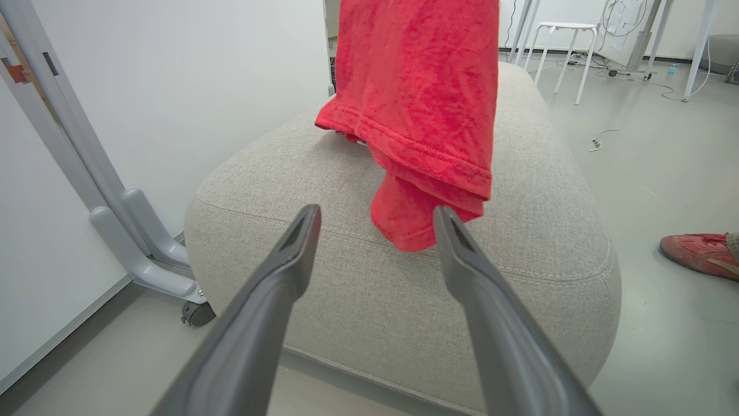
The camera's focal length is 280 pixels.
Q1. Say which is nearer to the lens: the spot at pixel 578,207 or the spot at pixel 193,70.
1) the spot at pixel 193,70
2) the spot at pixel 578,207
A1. 2)

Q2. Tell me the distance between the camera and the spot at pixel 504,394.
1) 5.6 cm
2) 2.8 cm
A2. 1)

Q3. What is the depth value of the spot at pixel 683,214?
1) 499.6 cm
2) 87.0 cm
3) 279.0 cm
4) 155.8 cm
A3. 2)

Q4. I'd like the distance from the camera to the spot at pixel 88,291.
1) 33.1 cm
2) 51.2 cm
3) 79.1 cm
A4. 2)

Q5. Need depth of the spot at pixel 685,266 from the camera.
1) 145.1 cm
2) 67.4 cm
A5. 2)

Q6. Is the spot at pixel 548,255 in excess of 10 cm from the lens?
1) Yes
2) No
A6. 1)

